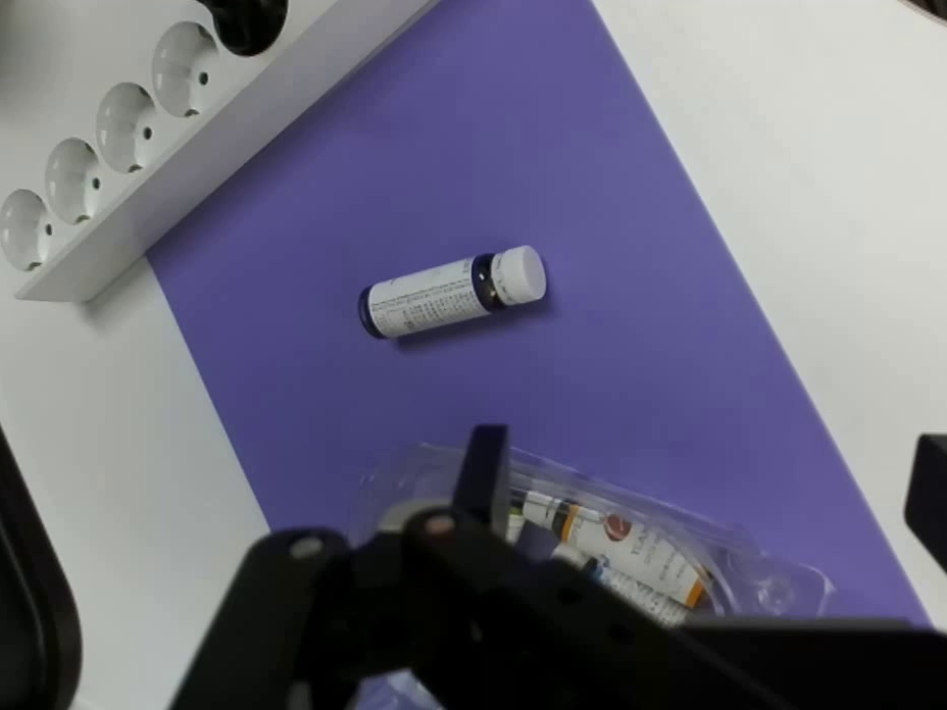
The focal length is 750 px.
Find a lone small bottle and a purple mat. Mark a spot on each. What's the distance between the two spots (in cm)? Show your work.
Lone small bottle: pixel (449, 292), depth ≈ 29.5 cm
Purple mat: pixel (570, 184), depth ≈ 30.0 cm
Gap across the image ≈ 6.5 cm
Depth gap = 30.0 − 29.5 = 0.5 cm
Straight-line distance = √(gap across the image² + depth gap²) = √(6.5² + 0.5²) = 6.5 cm
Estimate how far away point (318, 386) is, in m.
0.354
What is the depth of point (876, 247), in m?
0.262
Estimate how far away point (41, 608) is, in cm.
42.5
